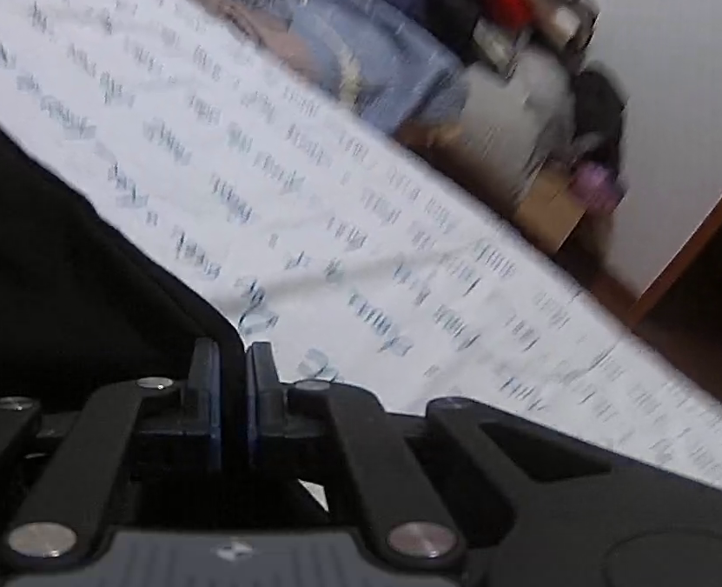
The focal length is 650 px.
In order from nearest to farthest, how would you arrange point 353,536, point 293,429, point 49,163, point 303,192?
point 353,536, point 293,429, point 49,163, point 303,192

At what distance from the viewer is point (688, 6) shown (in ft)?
6.729

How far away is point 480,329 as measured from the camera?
44.1cm

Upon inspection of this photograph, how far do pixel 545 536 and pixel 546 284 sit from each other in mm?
527

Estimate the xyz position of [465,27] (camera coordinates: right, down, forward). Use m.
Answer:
(0.344, -0.800, 1.859)

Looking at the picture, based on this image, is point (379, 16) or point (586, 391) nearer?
point (586, 391)

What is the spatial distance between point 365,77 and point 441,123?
0.212m

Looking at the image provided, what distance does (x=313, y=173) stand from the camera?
0.481 metres

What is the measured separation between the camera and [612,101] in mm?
2198

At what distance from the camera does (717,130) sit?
2147 millimetres

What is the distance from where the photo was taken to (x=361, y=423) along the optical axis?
87 millimetres

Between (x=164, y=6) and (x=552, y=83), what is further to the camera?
(x=552, y=83)

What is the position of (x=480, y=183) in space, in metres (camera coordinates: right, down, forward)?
(0.401, -0.353, 2.110)

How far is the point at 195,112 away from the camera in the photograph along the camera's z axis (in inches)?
17.71

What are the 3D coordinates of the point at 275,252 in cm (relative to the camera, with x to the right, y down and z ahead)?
(-4.9, -2.4, 37.4)

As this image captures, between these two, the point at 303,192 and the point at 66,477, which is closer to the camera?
the point at 66,477

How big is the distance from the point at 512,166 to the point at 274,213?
1.772 metres

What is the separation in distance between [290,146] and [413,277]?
149 millimetres

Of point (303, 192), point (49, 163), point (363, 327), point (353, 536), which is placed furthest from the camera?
point (303, 192)

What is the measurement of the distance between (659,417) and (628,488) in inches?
18.69

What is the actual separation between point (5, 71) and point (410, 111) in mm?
835

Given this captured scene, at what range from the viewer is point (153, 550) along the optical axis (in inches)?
2.30

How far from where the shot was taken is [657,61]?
2.173m
